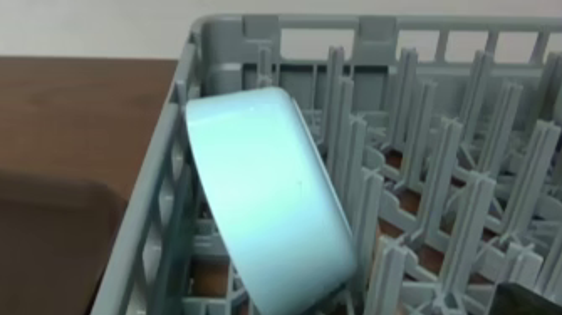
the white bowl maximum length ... 10.4 cm
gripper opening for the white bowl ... 5.1 cm
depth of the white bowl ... 22.1 cm
